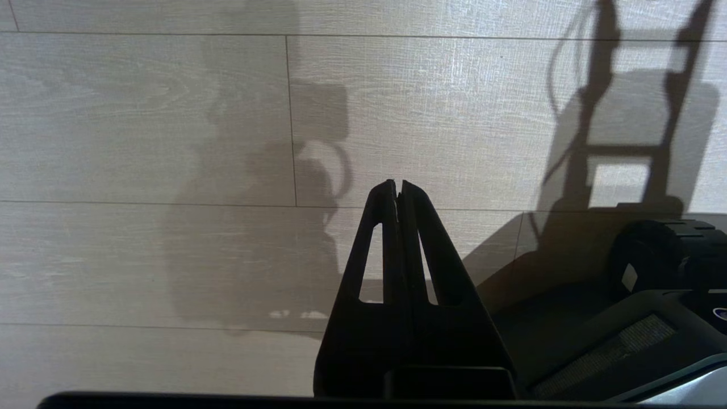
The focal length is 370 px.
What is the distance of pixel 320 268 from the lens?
1.624 feet

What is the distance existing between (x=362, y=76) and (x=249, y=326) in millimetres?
380

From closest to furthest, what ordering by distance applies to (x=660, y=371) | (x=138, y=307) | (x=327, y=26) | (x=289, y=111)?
(x=660, y=371), (x=327, y=26), (x=289, y=111), (x=138, y=307)

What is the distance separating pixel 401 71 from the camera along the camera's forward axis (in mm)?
400

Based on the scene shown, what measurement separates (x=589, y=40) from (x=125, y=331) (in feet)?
2.330

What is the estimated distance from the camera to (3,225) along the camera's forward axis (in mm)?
482

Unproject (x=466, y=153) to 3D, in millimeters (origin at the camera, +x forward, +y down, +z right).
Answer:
(433, -63, 118)

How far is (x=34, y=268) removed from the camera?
50.6 centimetres

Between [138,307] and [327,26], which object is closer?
[327,26]

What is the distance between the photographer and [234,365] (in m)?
0.562

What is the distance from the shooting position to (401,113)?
41.7cm

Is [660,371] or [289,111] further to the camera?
[289,111]

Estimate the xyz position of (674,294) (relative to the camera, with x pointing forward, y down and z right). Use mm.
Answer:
(299, 72, 251)

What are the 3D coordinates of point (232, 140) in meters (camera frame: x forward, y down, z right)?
(0.432, -0.078, -0.156)

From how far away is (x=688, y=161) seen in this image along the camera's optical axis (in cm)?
43.1

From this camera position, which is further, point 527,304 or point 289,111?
point 527,304

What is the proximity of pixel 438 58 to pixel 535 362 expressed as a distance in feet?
1.033

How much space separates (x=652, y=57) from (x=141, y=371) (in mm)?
798

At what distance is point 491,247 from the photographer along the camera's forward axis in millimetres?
479

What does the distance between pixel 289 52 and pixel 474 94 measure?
206 mm

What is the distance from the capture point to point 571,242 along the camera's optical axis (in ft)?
1.557

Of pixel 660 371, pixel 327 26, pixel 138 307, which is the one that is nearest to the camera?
pixel 660 371

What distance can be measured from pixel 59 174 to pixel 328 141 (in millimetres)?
340
